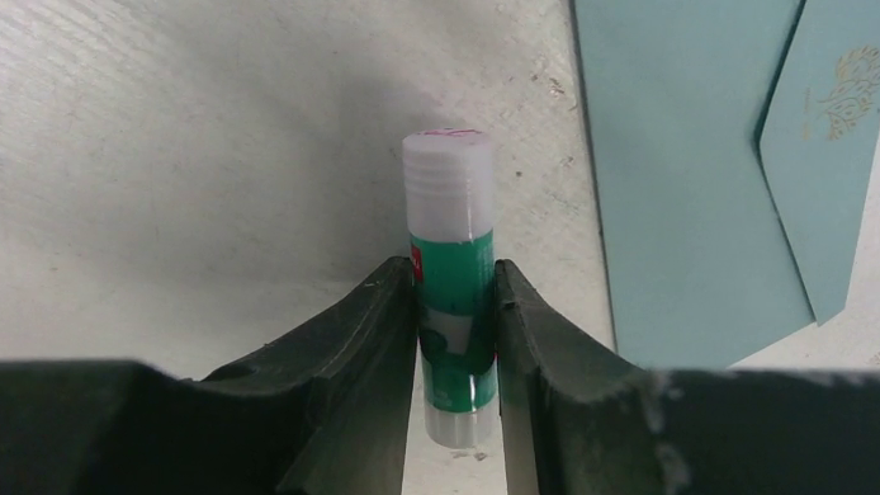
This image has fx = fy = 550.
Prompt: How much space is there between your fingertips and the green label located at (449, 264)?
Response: 2.9cm.

